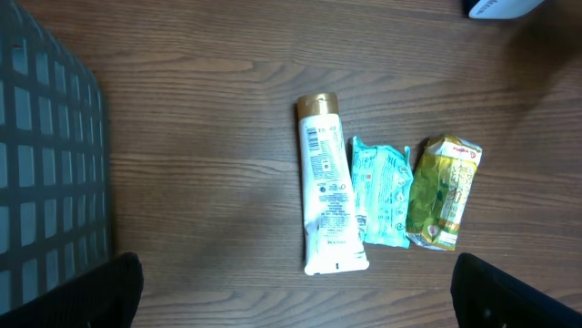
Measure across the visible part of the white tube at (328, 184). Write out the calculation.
Physical span ≈ 21.0 cm
Edges: (319, 94), (337, 271)
Span in pixels = √((337 − 319)² + (271 − 94)²) = 178 px
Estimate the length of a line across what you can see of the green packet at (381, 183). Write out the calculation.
Physical span ≈ 12.0 cm
Edges: (380, 243), (382, 146)
Span in pixels = √((382 − 380)² + (243 − 146)²) = 97 px
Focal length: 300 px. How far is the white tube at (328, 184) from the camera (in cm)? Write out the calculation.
Depth = focal length × physical span ÷ span in pixels = 300 × 21.0 ÷ 178 = 35.4 cm
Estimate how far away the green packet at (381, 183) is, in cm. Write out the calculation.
Depth = focal length × physical span ÷ span in pixels = 300 × 12.0 ÷ 97 = 37.1 cm
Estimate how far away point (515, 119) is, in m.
0.41
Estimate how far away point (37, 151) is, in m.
0.20
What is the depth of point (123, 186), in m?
0.35
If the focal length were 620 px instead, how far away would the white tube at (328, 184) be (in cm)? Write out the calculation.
Depth = focal length × physical span ÷ span in pixels = 620 × 21.0 ÷ 178 = 73.1 cm
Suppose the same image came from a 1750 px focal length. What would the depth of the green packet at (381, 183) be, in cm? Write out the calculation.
Depth = focal length × physical span ÷ span in pixels = 1750 × 12.0 ÷ 97 = 216.5 cm
